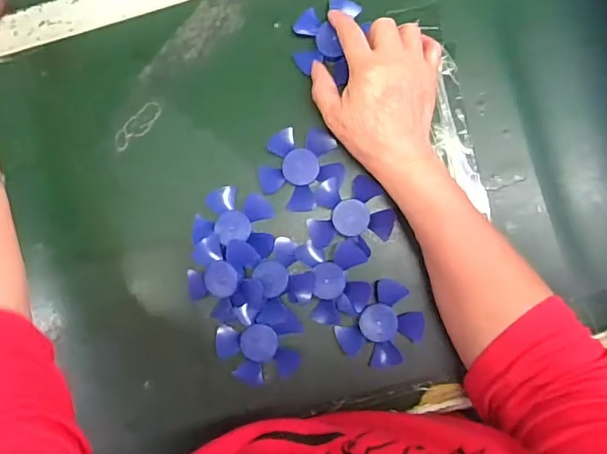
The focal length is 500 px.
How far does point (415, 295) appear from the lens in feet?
1.411

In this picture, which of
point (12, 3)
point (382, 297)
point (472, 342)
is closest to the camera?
point (472, 342)

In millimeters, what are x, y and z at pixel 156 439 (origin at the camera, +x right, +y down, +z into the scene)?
(-124, 181, 428)

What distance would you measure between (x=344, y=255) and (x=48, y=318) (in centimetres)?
26.7

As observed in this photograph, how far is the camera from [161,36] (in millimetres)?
449

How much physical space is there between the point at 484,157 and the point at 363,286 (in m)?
0.151

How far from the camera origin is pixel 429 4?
44.6cm

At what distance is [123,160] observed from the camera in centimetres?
45.1

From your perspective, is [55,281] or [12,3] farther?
[12,3]

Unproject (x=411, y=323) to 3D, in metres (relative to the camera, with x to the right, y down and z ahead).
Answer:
(0.090, 0.081, 0.421)

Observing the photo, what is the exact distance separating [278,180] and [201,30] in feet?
0.500

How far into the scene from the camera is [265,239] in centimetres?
42.8

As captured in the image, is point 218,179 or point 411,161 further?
point 218,179

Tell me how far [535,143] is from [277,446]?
0.318 metres

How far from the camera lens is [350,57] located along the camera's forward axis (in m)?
0.396

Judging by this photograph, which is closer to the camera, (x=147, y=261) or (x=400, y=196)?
(x=400, y=196)

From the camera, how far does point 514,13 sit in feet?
1.450

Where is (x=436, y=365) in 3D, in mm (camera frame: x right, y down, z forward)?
(113, 117, 428)

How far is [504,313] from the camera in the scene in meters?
0.361

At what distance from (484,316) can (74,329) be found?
1.142 feet

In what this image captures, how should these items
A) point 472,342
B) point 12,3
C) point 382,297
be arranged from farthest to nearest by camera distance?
point 12,3 → point 382,297 → point 472,342

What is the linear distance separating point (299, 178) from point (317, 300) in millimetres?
105

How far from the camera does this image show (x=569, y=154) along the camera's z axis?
425 millimetres
